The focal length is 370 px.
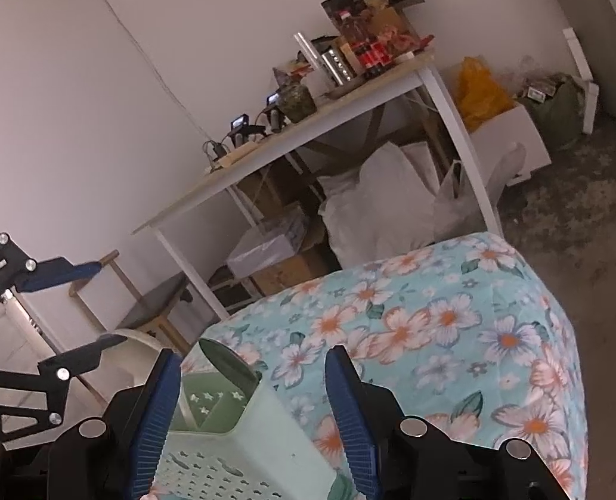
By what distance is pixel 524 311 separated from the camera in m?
0.309

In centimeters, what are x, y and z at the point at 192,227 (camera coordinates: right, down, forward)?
(-69.4, -13.8, 214.9)

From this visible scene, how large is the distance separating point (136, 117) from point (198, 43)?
641mm

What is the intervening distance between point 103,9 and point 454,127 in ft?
8.831

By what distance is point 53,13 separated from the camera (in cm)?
166.7

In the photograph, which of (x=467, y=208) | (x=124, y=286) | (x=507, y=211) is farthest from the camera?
(x=124, y=286)

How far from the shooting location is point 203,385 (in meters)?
0.272

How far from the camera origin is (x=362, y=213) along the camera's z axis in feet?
4.636

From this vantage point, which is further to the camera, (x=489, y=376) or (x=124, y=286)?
(x=124, y=286)

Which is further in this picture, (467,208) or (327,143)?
(327,143)

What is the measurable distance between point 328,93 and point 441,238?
2.051ft

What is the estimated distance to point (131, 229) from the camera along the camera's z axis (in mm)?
1800

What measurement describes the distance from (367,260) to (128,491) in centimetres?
142.8

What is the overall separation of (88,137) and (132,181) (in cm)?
37.9

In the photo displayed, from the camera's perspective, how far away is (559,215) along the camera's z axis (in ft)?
3.692

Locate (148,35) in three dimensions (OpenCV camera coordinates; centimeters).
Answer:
(-107.7, -157.0, 212.5)

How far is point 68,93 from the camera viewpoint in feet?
5.504

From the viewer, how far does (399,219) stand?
1433mm

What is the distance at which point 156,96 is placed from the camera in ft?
7.279

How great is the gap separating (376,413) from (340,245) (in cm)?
132.1

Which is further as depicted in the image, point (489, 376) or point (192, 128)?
point (192, 128)

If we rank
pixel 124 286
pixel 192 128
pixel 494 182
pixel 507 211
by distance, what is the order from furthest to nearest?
pixel 192 128 → pixel 124 286 → pixel 507 211 → pixel 494 182

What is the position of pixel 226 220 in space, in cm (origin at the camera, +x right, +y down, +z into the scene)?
(-53.7, -20.0, 238.7)
